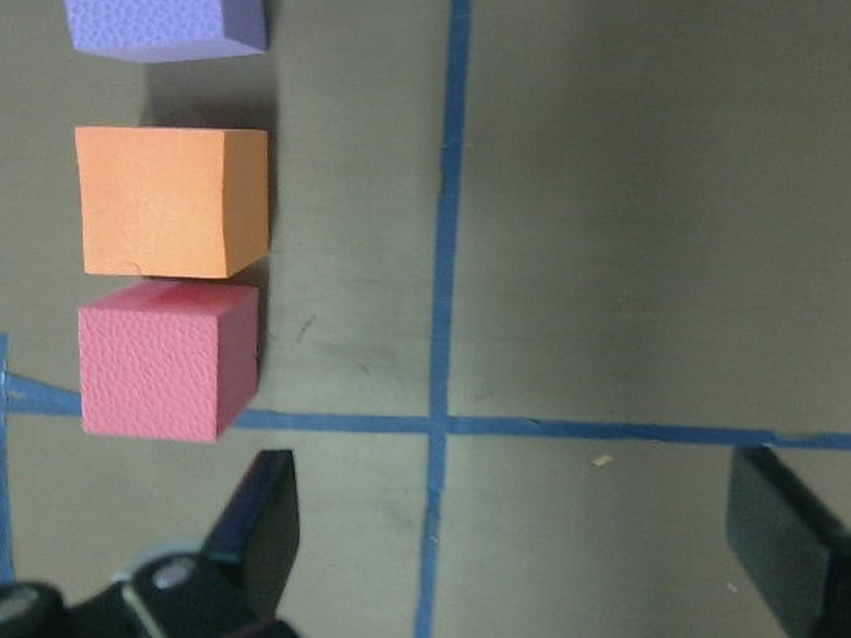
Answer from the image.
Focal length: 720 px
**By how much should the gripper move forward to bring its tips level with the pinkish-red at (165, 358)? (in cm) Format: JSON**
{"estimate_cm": 14.5}

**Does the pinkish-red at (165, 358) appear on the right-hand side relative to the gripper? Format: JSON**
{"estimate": false}

